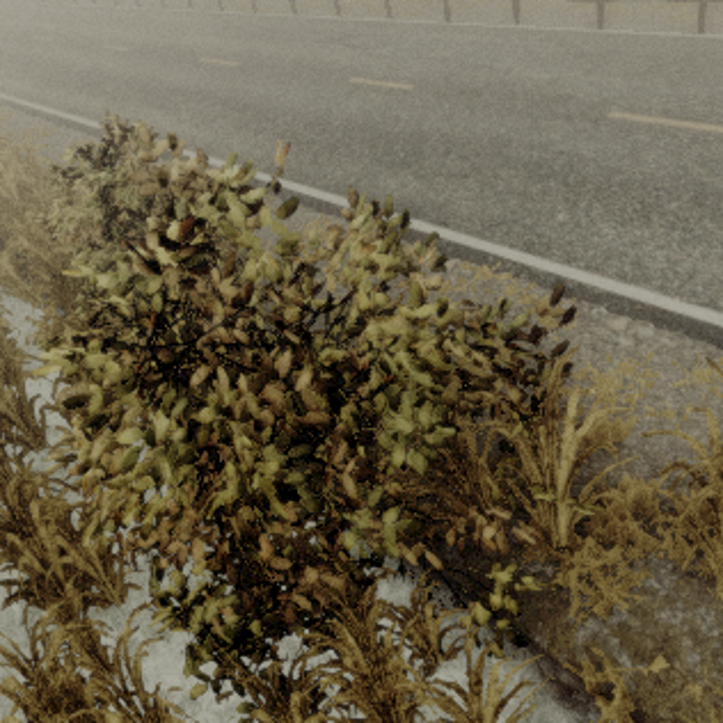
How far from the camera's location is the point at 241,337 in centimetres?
406

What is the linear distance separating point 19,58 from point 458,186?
20.2 metres

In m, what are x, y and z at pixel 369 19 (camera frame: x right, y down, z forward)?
(0.17, -8.95, 18.49)

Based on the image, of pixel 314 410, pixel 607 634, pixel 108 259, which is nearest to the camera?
pixel 314 410

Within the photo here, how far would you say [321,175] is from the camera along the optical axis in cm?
1184

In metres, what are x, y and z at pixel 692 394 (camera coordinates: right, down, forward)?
(3.04, 0.27, 7.03)

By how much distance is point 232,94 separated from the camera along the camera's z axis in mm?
15742

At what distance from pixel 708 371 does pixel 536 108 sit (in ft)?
20.9

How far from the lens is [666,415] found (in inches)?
270

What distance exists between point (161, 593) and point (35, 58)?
77.9 feet

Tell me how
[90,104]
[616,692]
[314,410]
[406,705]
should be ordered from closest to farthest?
1. [314,410]
2. [406,705]
3. [616,692]
4. [90,104]

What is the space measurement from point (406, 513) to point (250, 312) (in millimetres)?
2438

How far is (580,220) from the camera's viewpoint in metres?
9.22

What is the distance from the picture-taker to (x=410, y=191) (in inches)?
424

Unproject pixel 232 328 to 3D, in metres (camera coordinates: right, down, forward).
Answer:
(-0.79, -0.21, 4.36)

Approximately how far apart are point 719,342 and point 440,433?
4.29m

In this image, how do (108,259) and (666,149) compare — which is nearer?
(108,259)

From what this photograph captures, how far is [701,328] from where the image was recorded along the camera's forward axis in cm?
752

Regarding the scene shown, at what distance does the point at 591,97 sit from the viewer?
11750 millimetres

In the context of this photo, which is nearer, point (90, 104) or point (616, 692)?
point (616, 692)

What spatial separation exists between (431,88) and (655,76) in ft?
12.6

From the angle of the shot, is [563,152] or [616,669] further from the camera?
[563,152]

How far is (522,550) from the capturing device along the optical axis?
6.18 meters
